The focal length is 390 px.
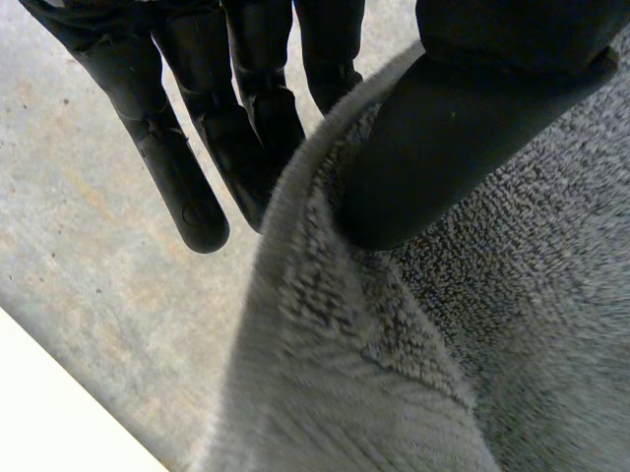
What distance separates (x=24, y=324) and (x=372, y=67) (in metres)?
0.775

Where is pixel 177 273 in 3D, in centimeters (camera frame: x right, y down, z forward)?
(-24.4, 6.1, 68.1)

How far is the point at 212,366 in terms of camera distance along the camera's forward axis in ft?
2.279

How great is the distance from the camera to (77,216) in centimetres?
64.7

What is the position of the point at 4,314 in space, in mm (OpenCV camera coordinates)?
(-510, 123, 627)

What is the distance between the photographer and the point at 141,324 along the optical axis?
67.0cm

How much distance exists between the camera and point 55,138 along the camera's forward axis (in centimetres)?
63.8

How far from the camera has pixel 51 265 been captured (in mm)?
640

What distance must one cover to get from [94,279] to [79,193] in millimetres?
149

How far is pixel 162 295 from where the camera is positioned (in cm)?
67.7

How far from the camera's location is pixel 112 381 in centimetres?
66.1

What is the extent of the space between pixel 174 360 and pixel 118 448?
6.16 inches

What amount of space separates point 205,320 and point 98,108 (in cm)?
40.7

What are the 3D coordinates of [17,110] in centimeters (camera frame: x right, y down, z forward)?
(-48.9, -21.1, 62.6)

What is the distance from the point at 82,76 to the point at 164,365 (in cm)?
51.6

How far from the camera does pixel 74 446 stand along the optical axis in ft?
1.894

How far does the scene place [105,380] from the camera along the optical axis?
0.659 m

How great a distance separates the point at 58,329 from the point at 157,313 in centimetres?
15.9
